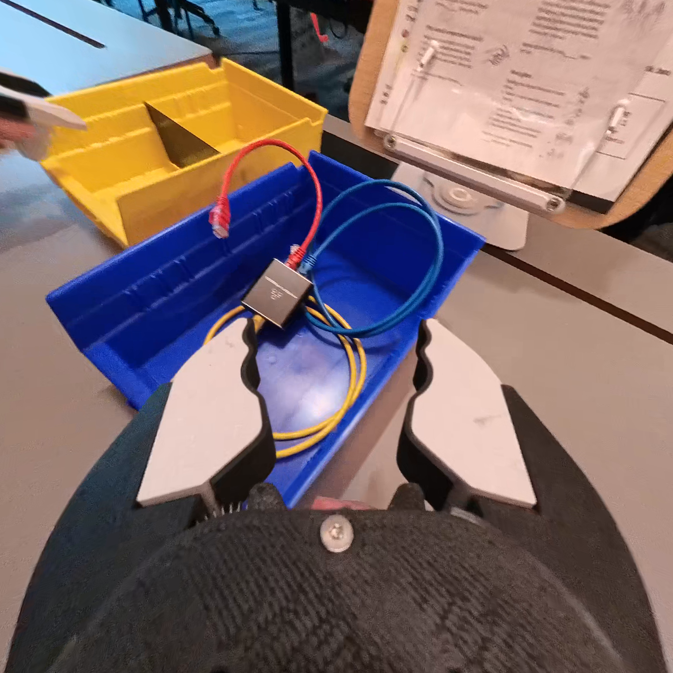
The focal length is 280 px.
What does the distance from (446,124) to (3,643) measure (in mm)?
555

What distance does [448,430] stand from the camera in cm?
7.3

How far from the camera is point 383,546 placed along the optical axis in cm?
4.8

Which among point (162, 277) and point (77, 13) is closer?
point (162, 277)

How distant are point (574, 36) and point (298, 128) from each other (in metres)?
0.28

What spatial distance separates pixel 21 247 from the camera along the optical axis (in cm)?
33.8

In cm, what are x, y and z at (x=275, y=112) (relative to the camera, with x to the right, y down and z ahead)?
(-9.0, -33.1, 41.7)

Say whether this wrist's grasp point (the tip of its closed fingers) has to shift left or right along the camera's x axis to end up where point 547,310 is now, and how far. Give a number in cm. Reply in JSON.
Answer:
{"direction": "right", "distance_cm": 26.9}

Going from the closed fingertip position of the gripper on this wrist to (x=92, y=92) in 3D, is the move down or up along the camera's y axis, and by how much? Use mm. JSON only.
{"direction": "up", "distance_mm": 287}

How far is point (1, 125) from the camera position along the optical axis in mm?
280

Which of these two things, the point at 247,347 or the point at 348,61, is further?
the point at 348,61

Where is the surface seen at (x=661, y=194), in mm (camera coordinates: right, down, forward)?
(1572, -687, 1365)

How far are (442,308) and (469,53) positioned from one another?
0.860ft

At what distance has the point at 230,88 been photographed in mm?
443

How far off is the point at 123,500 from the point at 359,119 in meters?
0.43

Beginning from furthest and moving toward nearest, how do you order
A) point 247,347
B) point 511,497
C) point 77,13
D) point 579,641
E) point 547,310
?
point 77,13 > point 547,310 > point 247,347 > point 511,497 > point 579,641

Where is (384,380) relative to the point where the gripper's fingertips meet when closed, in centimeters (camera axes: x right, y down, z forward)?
(3.1, 3.7, 4.1)

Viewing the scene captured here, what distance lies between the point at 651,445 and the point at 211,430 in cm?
41.1

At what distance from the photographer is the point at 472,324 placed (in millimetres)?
340

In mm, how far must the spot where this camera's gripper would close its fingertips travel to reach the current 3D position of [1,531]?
290

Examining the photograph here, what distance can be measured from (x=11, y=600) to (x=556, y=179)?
1.869 ft

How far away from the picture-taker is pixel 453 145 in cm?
31.5

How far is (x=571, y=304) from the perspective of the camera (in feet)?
1.21

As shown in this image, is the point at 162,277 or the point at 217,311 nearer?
the point at 162,277

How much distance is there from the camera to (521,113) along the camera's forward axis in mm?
290

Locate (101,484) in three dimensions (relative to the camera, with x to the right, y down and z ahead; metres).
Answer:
(-0.051, 0.032, 0.061)

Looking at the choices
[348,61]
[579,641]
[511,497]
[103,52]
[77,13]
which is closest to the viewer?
[579,641]
